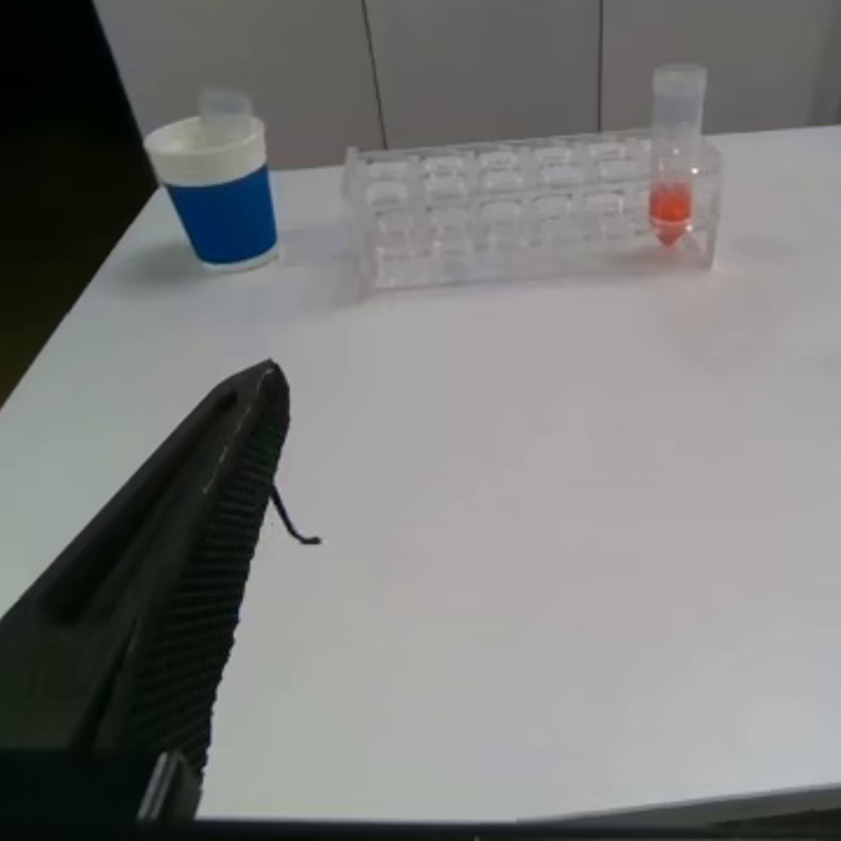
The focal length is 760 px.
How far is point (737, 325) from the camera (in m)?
0.455
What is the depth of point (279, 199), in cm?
63.7
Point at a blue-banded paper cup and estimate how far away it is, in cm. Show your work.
Pixel: (206, 167)
Edges: (202, 123), (221, 269)
Apparent size = √((221 − 202)² + (269 − 123)²) = 147 px
Real size ≈ 10.2 cm
Distance from the camera = focal length × real size / apparent size = 760 × 10.2 / 147 = 52.7 cm
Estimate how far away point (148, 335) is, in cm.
48.4
